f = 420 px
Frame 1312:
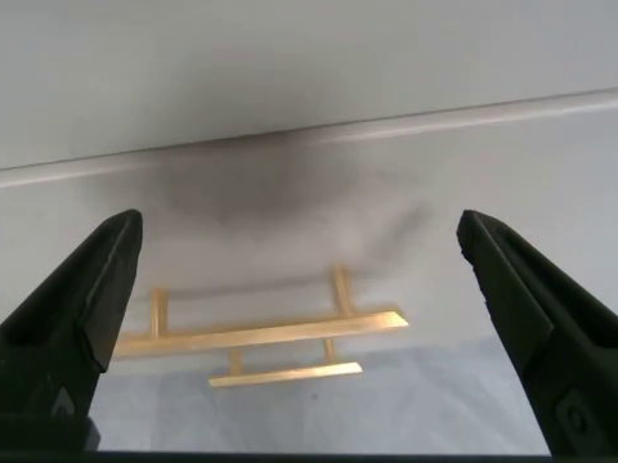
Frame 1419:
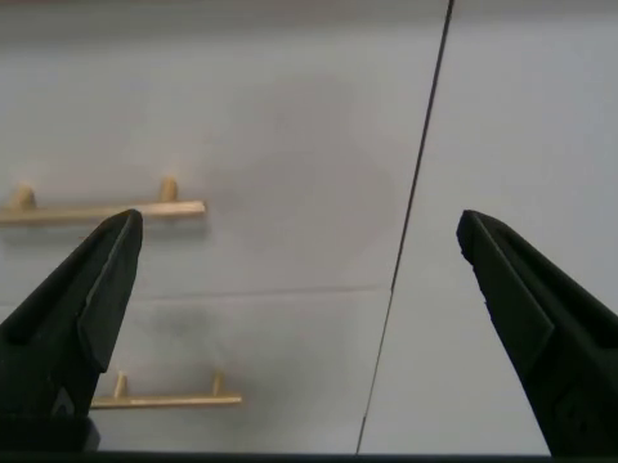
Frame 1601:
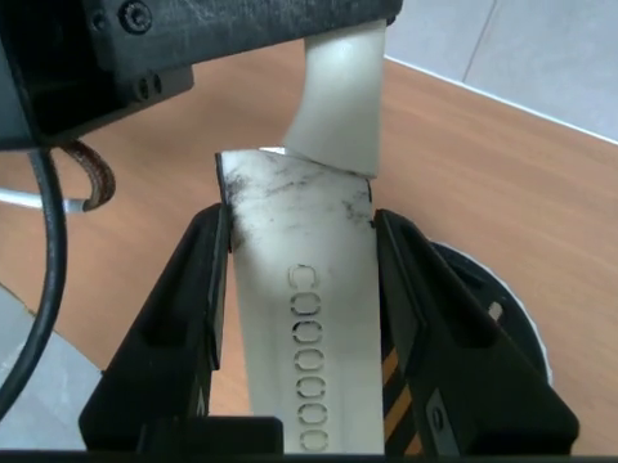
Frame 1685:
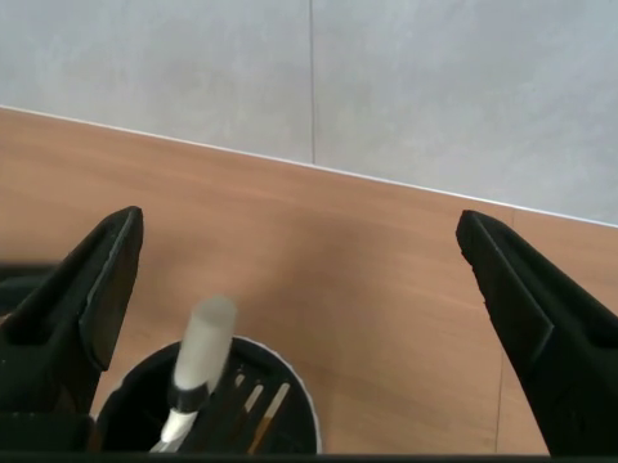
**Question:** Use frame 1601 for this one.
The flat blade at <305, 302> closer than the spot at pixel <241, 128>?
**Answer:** yes

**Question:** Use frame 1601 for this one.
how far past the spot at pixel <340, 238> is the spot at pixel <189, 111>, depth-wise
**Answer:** 53.0 centimeters

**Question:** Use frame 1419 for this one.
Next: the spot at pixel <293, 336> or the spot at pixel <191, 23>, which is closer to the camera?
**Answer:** the spot at pixel <191, 23>

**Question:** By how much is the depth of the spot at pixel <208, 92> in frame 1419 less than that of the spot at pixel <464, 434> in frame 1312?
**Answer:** 39.3 centimeters

